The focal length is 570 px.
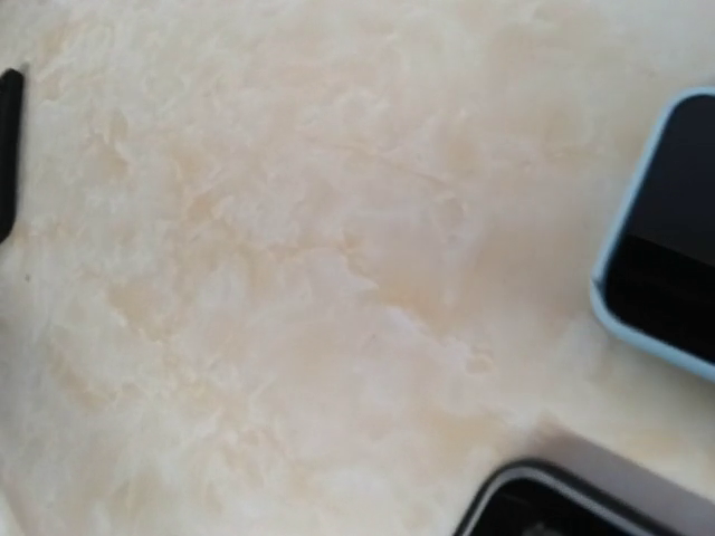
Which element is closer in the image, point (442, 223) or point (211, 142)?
point (442, 223)

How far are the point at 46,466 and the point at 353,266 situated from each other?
0.663 ft

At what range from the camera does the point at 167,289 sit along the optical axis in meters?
0.246

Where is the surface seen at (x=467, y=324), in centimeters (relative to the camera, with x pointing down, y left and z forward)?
(1.7, -3.6, 17.3)

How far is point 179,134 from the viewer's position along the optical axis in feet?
0.883

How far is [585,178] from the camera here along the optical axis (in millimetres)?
165

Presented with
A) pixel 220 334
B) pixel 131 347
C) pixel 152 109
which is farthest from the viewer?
pixel 152 109

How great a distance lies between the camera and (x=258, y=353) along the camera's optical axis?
21.2 centimetres

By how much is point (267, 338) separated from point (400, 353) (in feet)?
0.182

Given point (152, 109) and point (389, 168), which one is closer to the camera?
point (389, 168)

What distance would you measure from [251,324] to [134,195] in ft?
0.358

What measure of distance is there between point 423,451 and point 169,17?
272 mm

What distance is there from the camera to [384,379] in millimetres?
183

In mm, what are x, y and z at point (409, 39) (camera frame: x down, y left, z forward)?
(-89, -22, 212)

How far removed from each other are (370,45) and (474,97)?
5.5 centimetres

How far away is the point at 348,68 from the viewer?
8.81 inches

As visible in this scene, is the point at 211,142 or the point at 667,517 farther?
the point at 211,142

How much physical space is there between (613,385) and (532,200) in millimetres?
61

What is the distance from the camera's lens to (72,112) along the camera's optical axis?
334 millimetres

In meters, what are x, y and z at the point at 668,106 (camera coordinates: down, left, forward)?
(-0.046, -0.089, 0.145)

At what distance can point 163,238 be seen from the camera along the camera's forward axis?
25.6cm

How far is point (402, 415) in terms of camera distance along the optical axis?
0.581 feet

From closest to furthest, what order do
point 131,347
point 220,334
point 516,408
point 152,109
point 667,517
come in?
1. point 667,517
2. point 516,408
3. point 220,334
4. point 131,347
5. point 152,109
